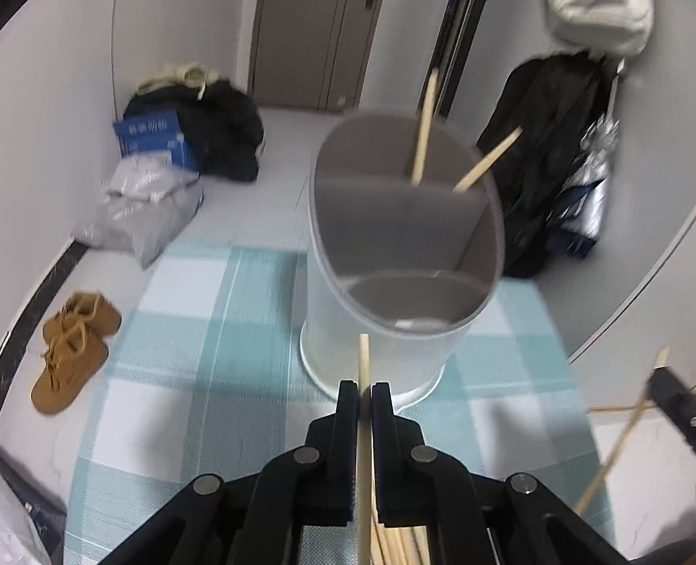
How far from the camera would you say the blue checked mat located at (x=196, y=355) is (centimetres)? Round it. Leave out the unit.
24
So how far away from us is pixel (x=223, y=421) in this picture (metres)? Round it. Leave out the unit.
0.21
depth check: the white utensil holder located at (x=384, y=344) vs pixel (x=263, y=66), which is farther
pixel (x=263, y=66)
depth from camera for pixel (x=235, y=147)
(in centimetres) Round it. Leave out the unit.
111
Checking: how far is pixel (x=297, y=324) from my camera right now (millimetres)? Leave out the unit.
281
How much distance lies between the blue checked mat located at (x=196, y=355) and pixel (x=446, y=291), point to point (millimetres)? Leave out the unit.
198
